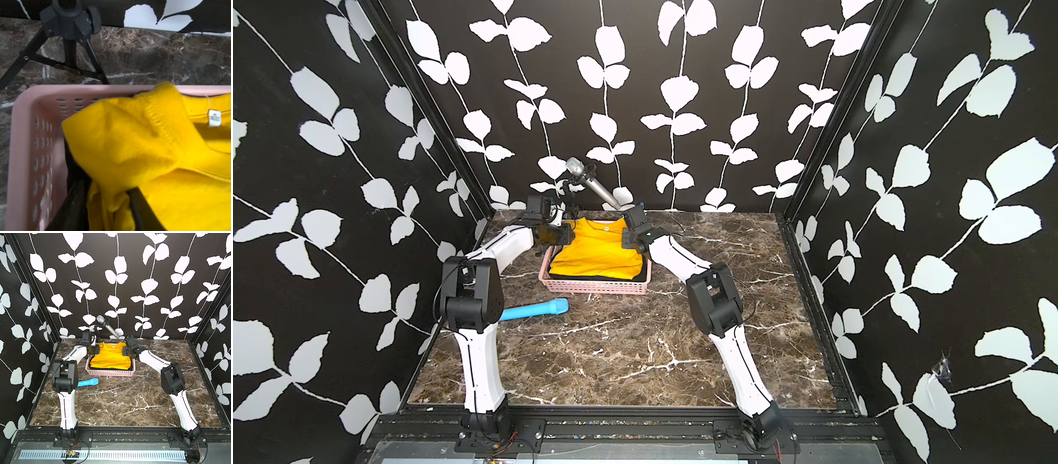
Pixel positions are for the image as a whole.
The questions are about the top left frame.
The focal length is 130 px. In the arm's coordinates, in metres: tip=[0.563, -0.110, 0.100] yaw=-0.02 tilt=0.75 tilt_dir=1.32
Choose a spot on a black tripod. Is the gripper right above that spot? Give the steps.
Black tripod: at (66, 50)
Spot straight below the gripper: (105, 185)
Error right in the image ≈ -0.038 m
Error up in the image ≈ 0.125 m
Image right, in the arm's axes = (cos(yaw), sin(yaw)) = (cos(-0.02), sin(-0.02)) = (1.000, -0.020)
Image up, in the arm's axes = (-sin(yaw), cos(yaw)) = (0.020, 1.000)
Move = error right × image right + error up × image up = -0.038 × (1.000, -0.020) + 0.125 × (0.020, 1.000) = (-0.035, 0.126) m
Target = tip + move = (0.563, -0.110) + (-0.035, 0.126) = (0.528, 0.016) m
Distance to move = √((-0.035)² + 0.126²) = 0.131 m
Lined up (within 0.02 m)? 0.131 ≥ 0.02, so no
